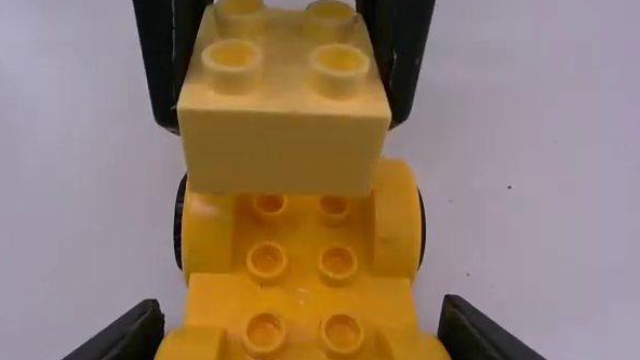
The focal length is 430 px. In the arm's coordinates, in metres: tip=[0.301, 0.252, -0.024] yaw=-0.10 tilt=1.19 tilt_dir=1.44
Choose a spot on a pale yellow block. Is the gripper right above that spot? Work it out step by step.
Pale yellow block: pixel (282, 150)
Spot straight below the gripper: (302, 321)
Error right in the image ~ -0.006 m
Error up in the image ~ 0.014 m
Image right, in the arm's axes = (cos(yaw), sin(yaw)) = (cos(-0.10), sin(-0.10)) = (0.995, -0.100)
Image up, in the arm's axes = (-sin(yaw), cos(yaw)) = (0.100, 0.995)
Move = error right * image right + error up * image up = -0.006 * (0.995, -0.100) + 0.014 * (0.100, 0.995) = (-0.005, 0.015) m
Target = tip + move = (0.301, 0.252) + (-0.005, 0.015) = (0.296, 0.267) m
Distance to move = sqrt((-0.005)**2 + 0.015**2) = 0.016 m
Lined up (within 0.02 m)? 0.016 < 0.02, so yes
